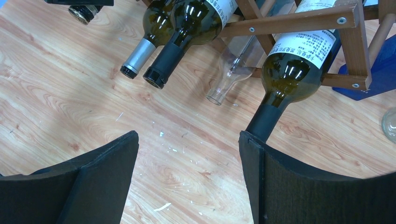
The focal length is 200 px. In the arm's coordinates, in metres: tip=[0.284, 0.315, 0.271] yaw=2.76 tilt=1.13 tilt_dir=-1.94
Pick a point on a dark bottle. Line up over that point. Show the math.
Dark bottle: at (284, 79)
Where the gripper would land: (194, 154)
Gap right in the image ≈ 0.109 m
Gap up in the image ≈ 0.077 m
Image right, in the arm's axes = (cos(yaw), sin(yaw)) = (cos(2.76), sin(2.76)) = (-0.928, 0.372)
Image up, in the arm's axes = (-sin(yaw), cos(yaw)) = (-0.372, -0.928)
Move = gap right × image right + gap up × image up = 0.109 × (-0.928, 0.372) + 0.077 × (-0.372, -0.928) = (-0.130, -0.031) m
New position = tip + move = (0.284, 0.315) + (-0.130, -0.031) = (0.154, 0.284) m
Length of the move = √((-0.130)² + (-0.031)²) = 0.134 m
Lined up before the move (within 0.02 m)? 0.134 ≥ 0.02, so no
